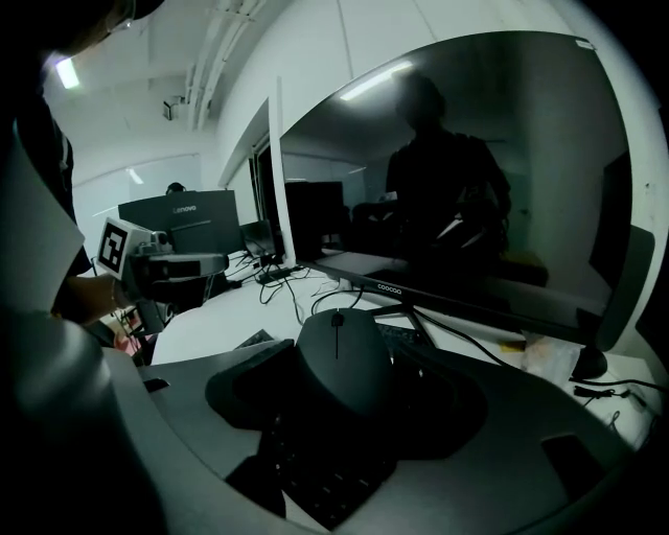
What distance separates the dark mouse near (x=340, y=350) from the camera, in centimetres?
8.2 cm

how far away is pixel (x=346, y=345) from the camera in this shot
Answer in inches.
3.4 in

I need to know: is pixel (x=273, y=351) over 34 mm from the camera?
yes

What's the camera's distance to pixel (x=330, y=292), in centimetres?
49.8 cm

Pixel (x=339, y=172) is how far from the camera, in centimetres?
25.5 cm

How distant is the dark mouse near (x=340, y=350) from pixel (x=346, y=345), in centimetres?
0.5 cm

